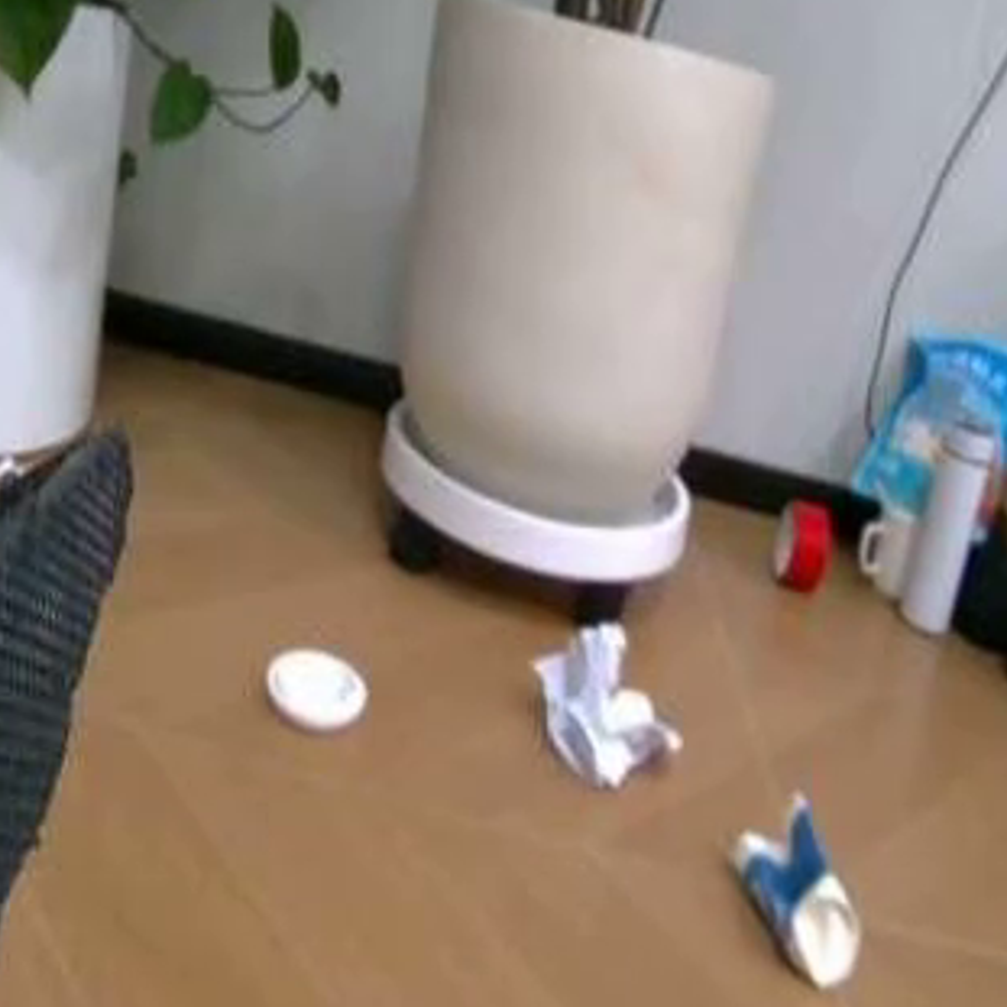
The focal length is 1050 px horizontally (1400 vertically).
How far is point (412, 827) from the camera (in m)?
0.880
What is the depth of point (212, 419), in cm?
150.5
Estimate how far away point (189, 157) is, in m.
1.640
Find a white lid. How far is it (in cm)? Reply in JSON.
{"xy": [315, 688], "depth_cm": 98.7}
